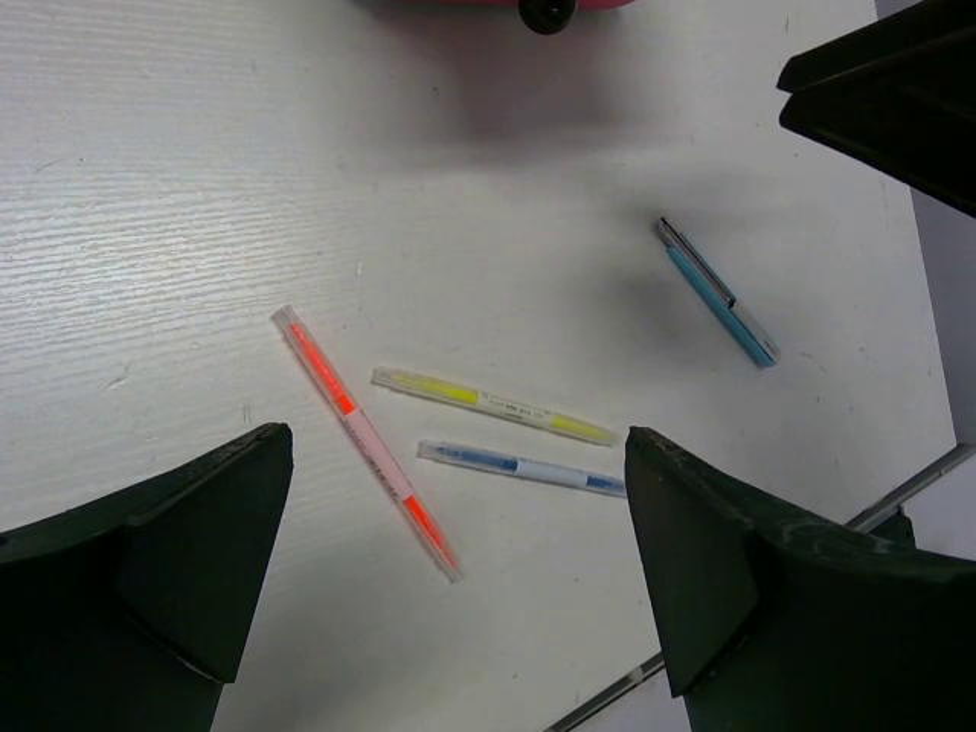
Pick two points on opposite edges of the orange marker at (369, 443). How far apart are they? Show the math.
Real size ≈ 15.3 cm
Edge pixels: (280, 309), (459, 578)
Apparent size = √((459 - 280)² + (578 - 309)²) = 323 px
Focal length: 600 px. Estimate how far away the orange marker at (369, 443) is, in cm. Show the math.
Distance = focal length × real size / apparent size = 600 × 15.3 / 323 = 28.4 cm
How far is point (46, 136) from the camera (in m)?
0.220
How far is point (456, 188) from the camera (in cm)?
31.1
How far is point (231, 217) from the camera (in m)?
0.252
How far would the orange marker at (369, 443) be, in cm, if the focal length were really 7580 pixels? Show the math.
Distance = focal length × real size / apparent size = 7580 × 15.3 / 323 = 359.1 cm
